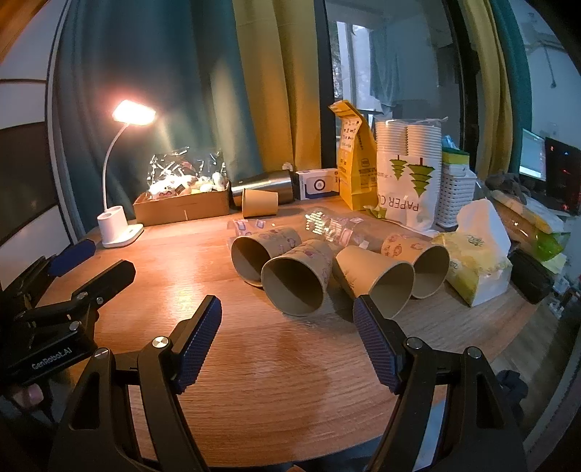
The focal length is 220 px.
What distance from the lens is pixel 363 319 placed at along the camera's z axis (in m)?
0.102

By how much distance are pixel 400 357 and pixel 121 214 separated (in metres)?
0.603

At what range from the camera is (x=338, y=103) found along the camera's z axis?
16.94 inches

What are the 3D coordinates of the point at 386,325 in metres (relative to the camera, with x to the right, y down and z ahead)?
(0.042, 0.038, 0.085)

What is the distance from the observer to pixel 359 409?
0.139m

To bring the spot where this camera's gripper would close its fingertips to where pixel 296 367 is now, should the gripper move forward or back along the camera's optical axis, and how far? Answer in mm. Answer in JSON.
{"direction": "forward", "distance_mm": 56}

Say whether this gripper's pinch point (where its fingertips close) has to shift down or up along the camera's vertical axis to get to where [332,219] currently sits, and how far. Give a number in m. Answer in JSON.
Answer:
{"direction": "up", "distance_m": 0.066}

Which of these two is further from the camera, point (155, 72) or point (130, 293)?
point (155, 72)

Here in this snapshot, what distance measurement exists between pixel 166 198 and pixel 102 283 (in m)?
0.437

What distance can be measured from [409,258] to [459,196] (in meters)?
0.277

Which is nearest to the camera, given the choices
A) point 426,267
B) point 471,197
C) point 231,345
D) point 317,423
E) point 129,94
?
point 317,423

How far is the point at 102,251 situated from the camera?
398 mm

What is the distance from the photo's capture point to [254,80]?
439 mm

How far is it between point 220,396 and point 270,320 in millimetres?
107

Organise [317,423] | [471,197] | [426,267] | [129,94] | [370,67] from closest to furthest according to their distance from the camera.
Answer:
[317,423]
[426,267]
[471,197]
[129,94]
[370,67]

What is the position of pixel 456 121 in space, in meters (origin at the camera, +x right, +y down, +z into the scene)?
(0.925, -0.640, 0.843)

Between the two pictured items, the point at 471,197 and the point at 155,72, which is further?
the point at 155,72

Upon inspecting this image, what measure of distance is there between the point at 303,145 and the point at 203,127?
298mm

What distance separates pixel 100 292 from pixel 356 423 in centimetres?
20.9

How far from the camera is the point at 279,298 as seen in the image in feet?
0.858

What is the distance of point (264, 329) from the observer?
0.231m

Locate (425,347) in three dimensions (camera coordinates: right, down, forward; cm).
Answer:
(5.3, 4.2, 6.7)

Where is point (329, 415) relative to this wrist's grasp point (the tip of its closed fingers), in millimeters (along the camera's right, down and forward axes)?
(33, 107, 9)

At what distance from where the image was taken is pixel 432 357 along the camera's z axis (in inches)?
2.38

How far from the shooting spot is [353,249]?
26.2 cm

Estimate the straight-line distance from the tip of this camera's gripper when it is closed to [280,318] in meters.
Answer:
0.128

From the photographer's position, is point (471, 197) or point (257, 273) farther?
point (471, 197)
